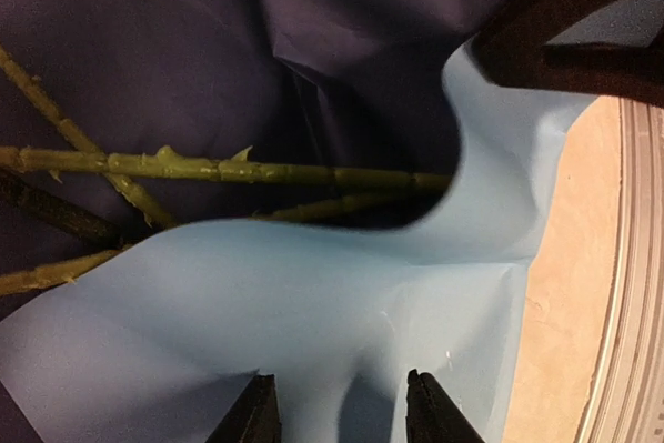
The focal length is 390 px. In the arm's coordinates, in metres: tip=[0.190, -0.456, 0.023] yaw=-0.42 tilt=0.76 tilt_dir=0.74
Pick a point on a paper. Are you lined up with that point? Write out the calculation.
Paper: pixel (315, 308)
Spot straight below the gripper: (335, 387)
Offset right in the image ~ -0.006 m
Offset up in the image ~ 0.023 m
Image right, in the arm's axes = (cos(yaw), sin(yaw)) = (cos(-0.42), sin(-0.42)) = (0.913, -0.408)
Image up, in the arm's axes = (-sin(yaw), cos(yaw)) = (0.408, 0.913)
Move = offset right * image right + offset up * image up = -0.006 * (0.913, -0.408) + 0.023 * (0.408, 0.913) = (0.004, 0.023) m
Target = tip + move = (0.190, -0.456) + (0.004, 0.023) = (0.194, -0.433) m
Length of the move = sqrt(0.004**2 + 0.023**2) = 0.023 m
Lined up (within 0.02 m)? 0.023 >= 0.02, so no
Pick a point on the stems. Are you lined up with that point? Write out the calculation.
Stems: pixel (203, 167)
Spot straight below the gripper: (335, 387)
Offset right in the image ~ -0.036 m
Offset up in the image ~ 0.058 m
Image right, in the arm's axes = (cos(yaw), sin(yaw)) = (cos(-0.42), sin(-0.42)) = (0.913, -0.408)
Image up, in the arm's axes = (-sin(yaw), cos(yaw)) = (0.408, 0.913)
Move = offset right * image right + offset up * image up = -0.036 * (0.913, -0.408) + 0.058 * (0.408, 0.913) = (-0.009, 0.068) m
Target = tip + move = (0.190, -0.456) + (-0.009, 0.068) = (0.181, -0.388) m
Length of the move = sqrt((-0.009)**2 + 0.068**2) = 0.069 m
Lined up (within 0.02 m)? 0.069 >= 0.02, so no
